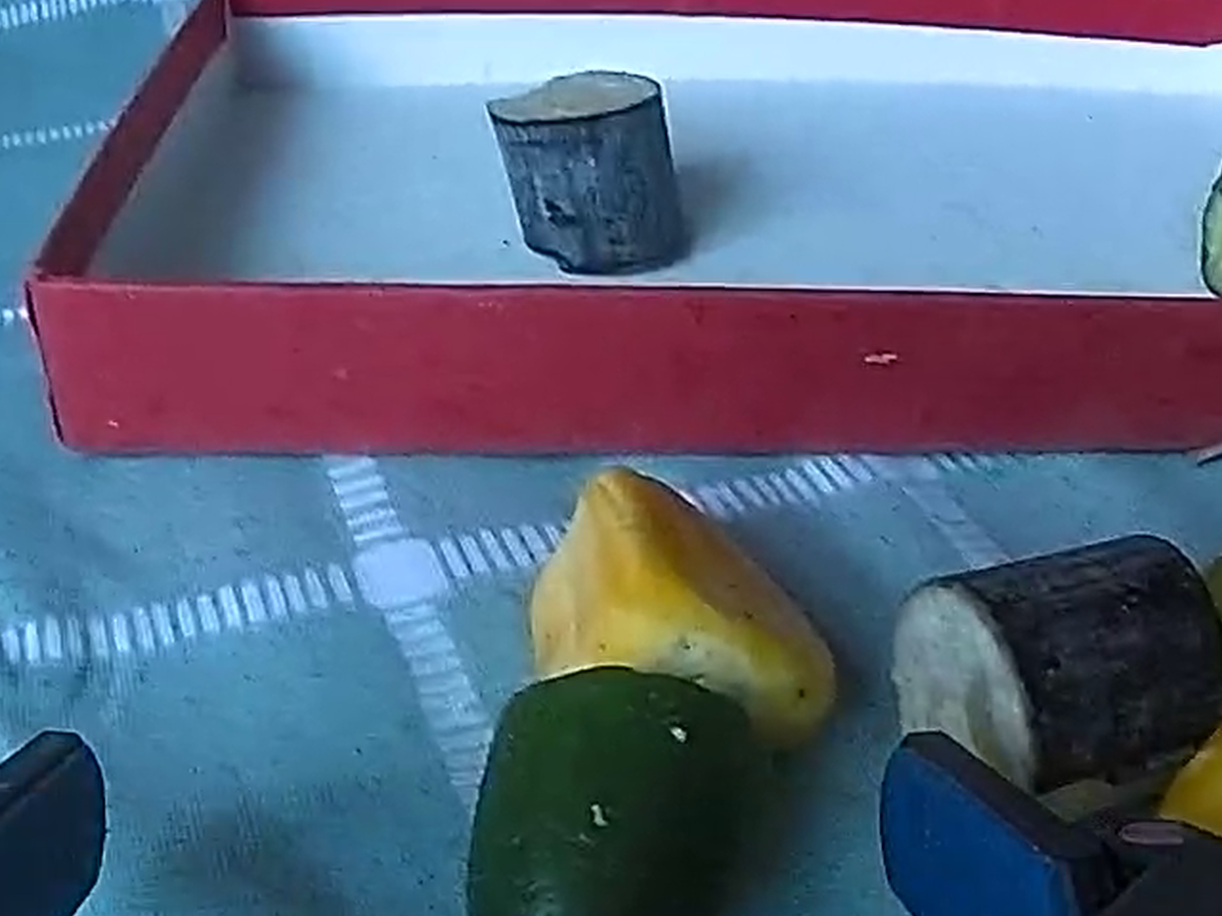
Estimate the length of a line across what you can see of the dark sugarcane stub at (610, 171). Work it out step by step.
Actual size ≈ 3.4 cm
Endpoints: (510, 190), (674, 160)
Size in pixels = √((674 - 510)² + (190 - 160)²) = 167 px
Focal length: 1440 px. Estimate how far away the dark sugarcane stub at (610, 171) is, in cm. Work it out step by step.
Depth = focal length × actual size / size in pixels = 1440 × 3.4 / 167 = 29.3 cm
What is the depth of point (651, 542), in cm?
18.2
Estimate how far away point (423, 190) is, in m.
0.332
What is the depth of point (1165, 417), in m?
0.236
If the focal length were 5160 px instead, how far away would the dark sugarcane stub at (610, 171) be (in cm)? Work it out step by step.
Depth = focal length × actual size / size in pixels = 5160 × 3.4 / 167 = 105.1 cm
